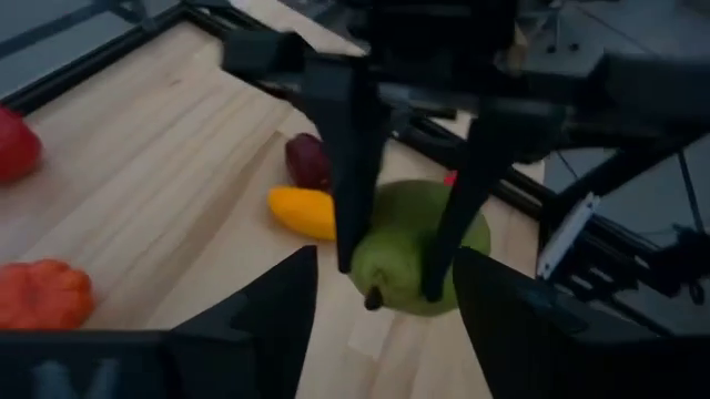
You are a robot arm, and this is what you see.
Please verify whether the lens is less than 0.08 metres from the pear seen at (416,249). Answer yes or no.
no
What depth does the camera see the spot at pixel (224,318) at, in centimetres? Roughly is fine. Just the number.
6
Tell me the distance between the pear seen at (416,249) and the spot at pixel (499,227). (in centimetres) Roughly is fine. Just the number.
51
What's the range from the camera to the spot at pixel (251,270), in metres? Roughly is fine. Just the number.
0.43
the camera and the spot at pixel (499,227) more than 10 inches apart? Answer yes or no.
yes
